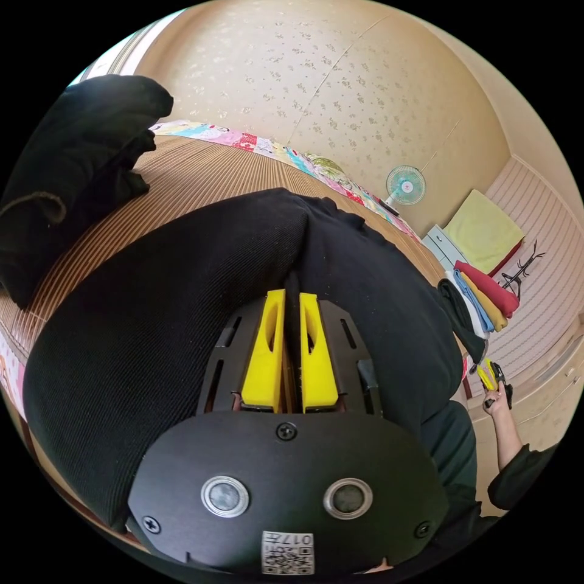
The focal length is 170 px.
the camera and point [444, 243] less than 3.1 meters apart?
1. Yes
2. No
1
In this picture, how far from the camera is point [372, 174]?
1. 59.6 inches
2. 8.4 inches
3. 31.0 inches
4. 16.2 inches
1
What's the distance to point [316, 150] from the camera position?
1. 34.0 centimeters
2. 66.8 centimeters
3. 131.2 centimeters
3
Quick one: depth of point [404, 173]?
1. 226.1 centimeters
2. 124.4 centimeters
2
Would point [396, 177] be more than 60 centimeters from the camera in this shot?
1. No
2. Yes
2
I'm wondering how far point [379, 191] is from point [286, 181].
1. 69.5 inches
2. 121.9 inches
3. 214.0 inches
1
